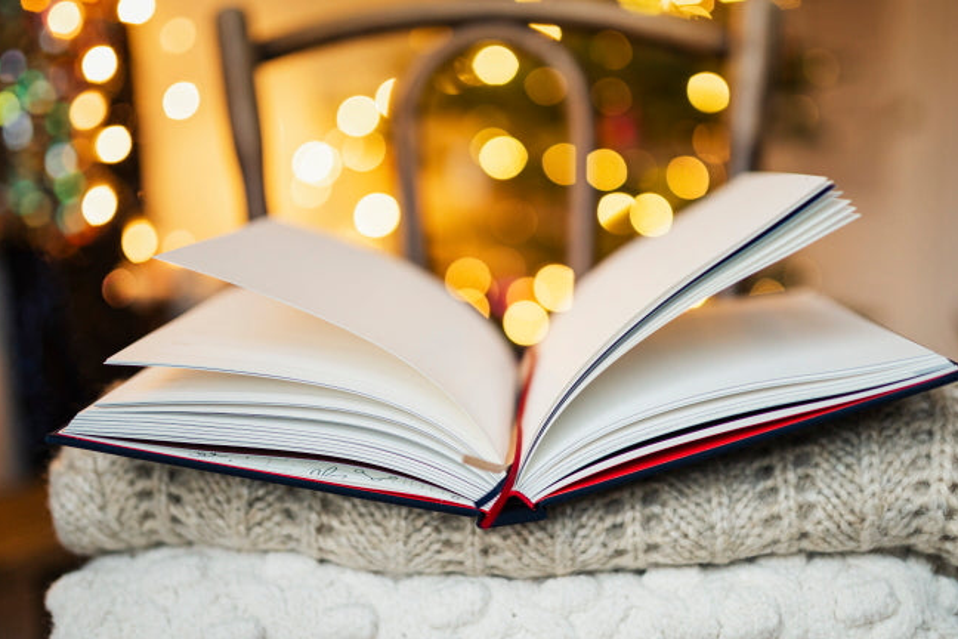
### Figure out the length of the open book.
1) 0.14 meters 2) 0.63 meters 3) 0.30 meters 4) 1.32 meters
3

